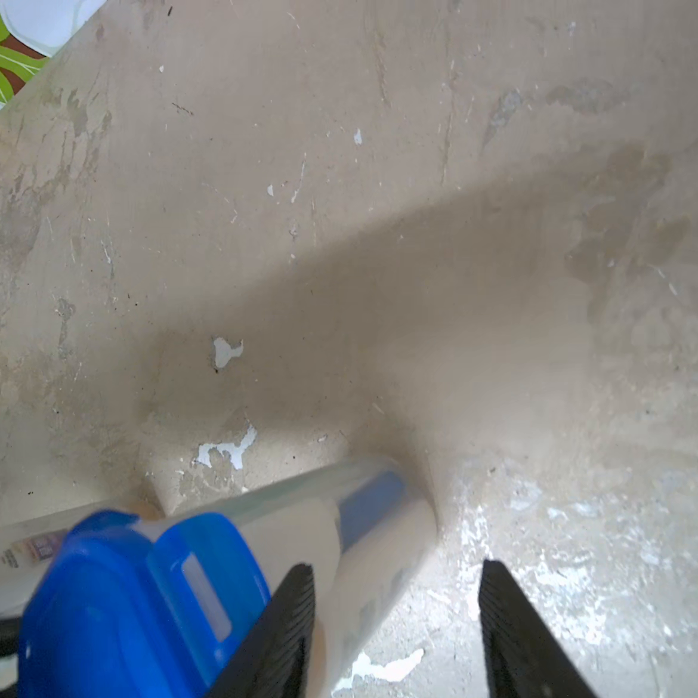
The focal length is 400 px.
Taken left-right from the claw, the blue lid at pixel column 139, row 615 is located 61 millimetres left.
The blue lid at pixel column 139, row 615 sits 95 millimetres from the camera.
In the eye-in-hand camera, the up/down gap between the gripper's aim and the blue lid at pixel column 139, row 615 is 6 millimetres down.
